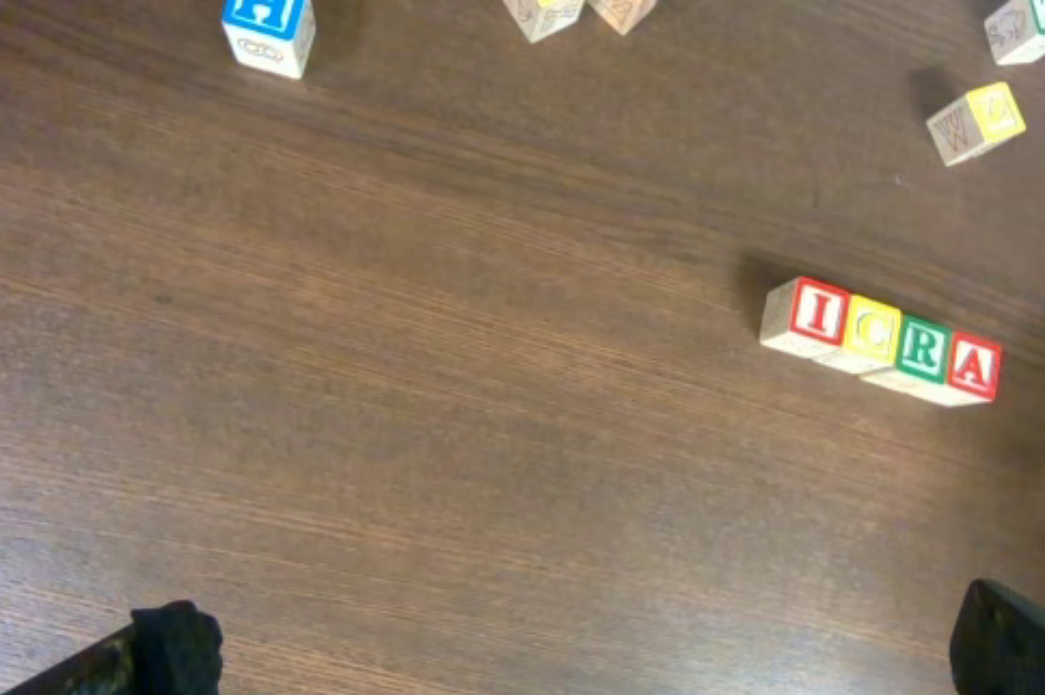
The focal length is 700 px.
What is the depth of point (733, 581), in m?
0.349
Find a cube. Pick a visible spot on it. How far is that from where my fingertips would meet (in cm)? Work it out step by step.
Where the fingertips would meet: at (558, 637), depth ≈ 9.5 cm
Cube: at (277, 46), depth ≈ 30.7 cm
Forward = object depth - fingertip depth = 30.7 - 9.5 = 21.2 cm
Right of the fingertips ≈ -12.6 cm
Down from the fingertips ≈ -18.5 cm
Straight-line distance = √(forward² + right² + down²) = √(21.2² + (-12.6)² + (-18.5)²) = 30.8 cm
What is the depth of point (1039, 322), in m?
0.414
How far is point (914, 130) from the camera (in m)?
0.413
